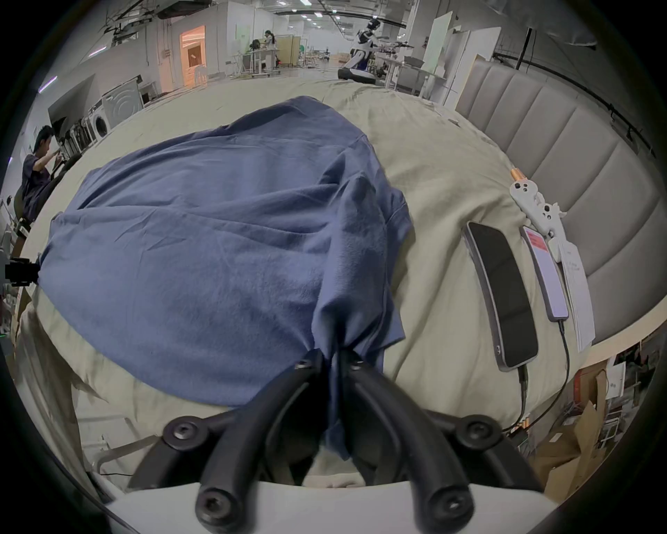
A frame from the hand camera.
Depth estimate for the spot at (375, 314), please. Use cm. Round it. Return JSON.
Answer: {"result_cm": 12}
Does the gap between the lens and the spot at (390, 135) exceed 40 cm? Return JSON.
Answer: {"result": false}
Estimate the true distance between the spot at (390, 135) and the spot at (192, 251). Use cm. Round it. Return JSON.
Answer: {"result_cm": 35}
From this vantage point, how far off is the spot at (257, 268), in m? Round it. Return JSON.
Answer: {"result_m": 0.14}
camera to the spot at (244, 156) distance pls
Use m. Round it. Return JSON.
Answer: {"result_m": 0.21}
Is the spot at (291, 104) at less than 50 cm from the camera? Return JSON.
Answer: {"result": true}
